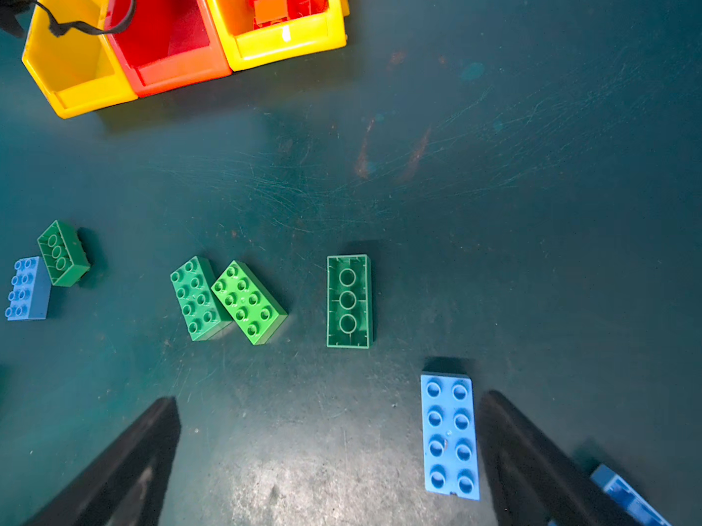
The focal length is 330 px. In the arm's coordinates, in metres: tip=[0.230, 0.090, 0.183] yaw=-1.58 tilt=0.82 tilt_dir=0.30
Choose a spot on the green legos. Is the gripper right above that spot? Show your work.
Green legos: pixel (198, 299)
Where the gripper would land: (382, 366)
Gap right in the image ≈ -0.153 m
Gap up in the image ≈ 0.051 m
Image right, in the arm's axes = (cos(yaw), sin(yaw)) = (cos(-1.58), sin(-1.58)) = (-0.009, -1.000)
Image up, in the arm's axes = (-sin(yaw), cos(yaw)) = (1.000, -0.009)
Move = gap right · image right + gap up · image up = -0.153 · (-0.009, -1.000) + 0.051 · (1.000, -0.009) = (0.052, 0.153) m
New position = tip + move = (0.230, 0.090) + (0.052, 0.153) = (0.282, 0.243) m
Length of the move = √(0.052² + 0.153²) = 0.162 m
Lined up (within 0.02 m)? 0.162 ≥ 0.02, so no
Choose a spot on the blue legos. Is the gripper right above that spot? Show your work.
Blue legos: pixel (28, 289)
Where the gripper would land: (382, 366)
Gap right in the image ≈ -0.376 m
Gap up in the image ≈ 0.070 m
Image right, in the arm's axes = (cos(yaw), sin(yaw)) = (cos(-1.58), sin(-1.58)) = (-0.009, -1.000)
Image up, in the arm's axes = (-sin(yaw), cos(yaw)) = (1.000, -0.009)
Move = gap right · image right + gap up · image up = -0.376 · (-0.009, -1.000) + 0.070 · (1.000, -0.009) = (0.073, 0.375) m
New position = tip + move = (0.230, 0.090) + (0.073, 0.375) = (0.303, 0.465) m
Length of the move = √(0.073² + 0.375²) = 0.382 m
Lined up (within 0.02 m)? 0.382 ≥ 0.02, so no
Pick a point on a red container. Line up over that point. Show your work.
Red container: pixel (173, 68)
Where the gripper would land: (382, 366)
Gap right in the image ≈ -0.189 m
Gap up in the image ≈ 0.270 m
Image right, in the arm's axes = (cos(yaw), sin(yaw)) = (cos(-1.58), sin(-1.58)) = (-0.009, -1.000)
Image up, in the arm's axes = (-sin(yaw), cos(yaw)) = (1.000, -0.009)
Move = gap right · image right + gap up · image up = -0.189 · (-0.009, -1.000) + 0.270 · (1.000, -0.009) = (0.272, 0.187) m
New position = tip + move = (0.230, 0.090) + (0.272, 0.187) = (0.502, 0.277) m
Length of the move = √(0.272² + 0.187²) = 0.330 m
Already lined up (within 0.02 m)? 0.330 ≥ 0.02, so no
